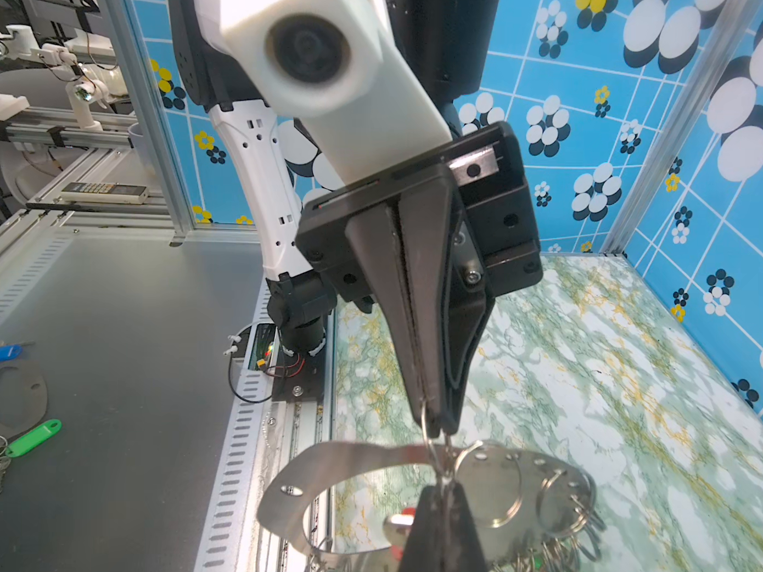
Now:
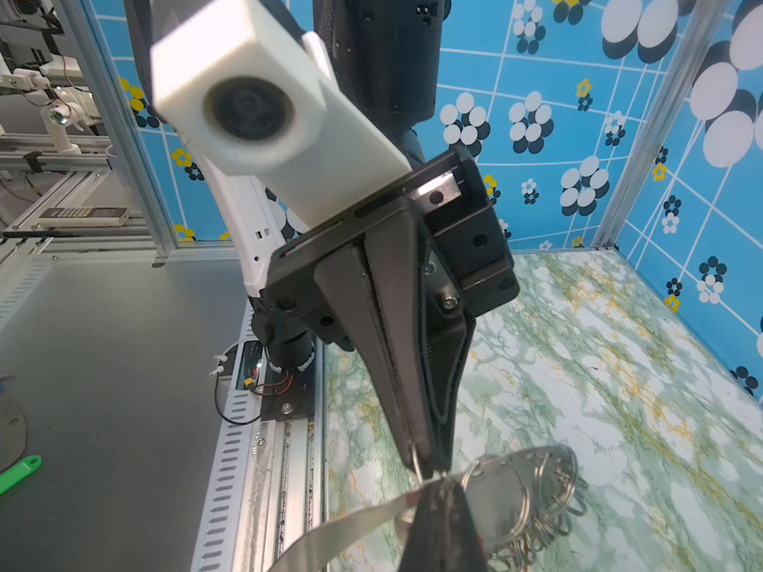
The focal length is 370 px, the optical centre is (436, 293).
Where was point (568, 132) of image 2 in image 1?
[584, 137]
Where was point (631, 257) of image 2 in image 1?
[639, 265]
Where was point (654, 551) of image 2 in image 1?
[648, 551]
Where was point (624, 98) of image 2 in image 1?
[642, 107]
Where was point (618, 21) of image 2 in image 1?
[640, 30]
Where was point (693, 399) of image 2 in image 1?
[694, 407]
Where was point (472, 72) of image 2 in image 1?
[494, 72]
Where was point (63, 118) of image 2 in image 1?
[88, 94]
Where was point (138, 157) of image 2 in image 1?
[162, 136]
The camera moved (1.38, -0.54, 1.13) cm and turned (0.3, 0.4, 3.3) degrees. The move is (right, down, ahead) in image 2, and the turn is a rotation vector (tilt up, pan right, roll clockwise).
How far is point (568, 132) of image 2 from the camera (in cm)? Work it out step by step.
In image 1: (584, 137)
Lens distortion: small, but non-square pixels can throw off triangulation
Estimated depth ≈ 79.5 cm
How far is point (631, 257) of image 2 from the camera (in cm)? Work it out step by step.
In image 1: (639, 265)
Lens distortion: small
Without the rotation = (639, 265) rotated by (-0.3, -0.4, -3.3) degrees = (634, 256)
Disparity in x = 634 - 631 = 3 px, too small to triangulate
Estimated depth ≈ 92.9 cm
